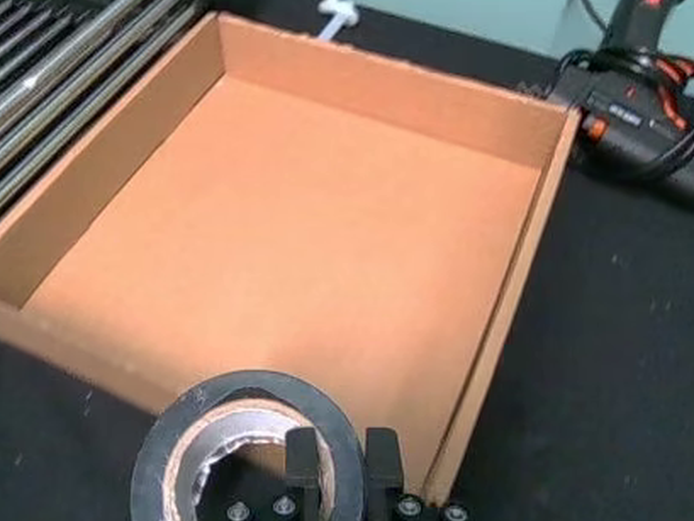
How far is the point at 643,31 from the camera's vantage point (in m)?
0.324

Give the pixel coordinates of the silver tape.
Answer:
[224, 470]

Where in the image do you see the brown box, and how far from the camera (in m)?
[282,228], 0.316 m

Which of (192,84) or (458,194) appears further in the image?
(192,84)

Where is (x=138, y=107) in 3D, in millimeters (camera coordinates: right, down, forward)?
(-102, -75, 320)

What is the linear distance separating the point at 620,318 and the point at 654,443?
56 millimetres

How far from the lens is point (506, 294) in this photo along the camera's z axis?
0.250 m

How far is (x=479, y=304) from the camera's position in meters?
0.292

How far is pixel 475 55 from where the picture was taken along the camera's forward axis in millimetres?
403

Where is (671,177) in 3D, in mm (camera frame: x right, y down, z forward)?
(151, -39, 315)

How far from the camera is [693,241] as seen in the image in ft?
1.037

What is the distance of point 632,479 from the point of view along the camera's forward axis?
24.7 centimetres

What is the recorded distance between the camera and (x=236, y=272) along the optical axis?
0.983 ft

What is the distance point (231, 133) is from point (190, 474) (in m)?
0.216

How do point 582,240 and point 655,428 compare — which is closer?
point 655,428

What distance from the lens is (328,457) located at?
179mm

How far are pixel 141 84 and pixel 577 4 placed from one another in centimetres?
24.7

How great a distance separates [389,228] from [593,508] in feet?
0.474

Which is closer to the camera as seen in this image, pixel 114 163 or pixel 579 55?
pixel 114 163
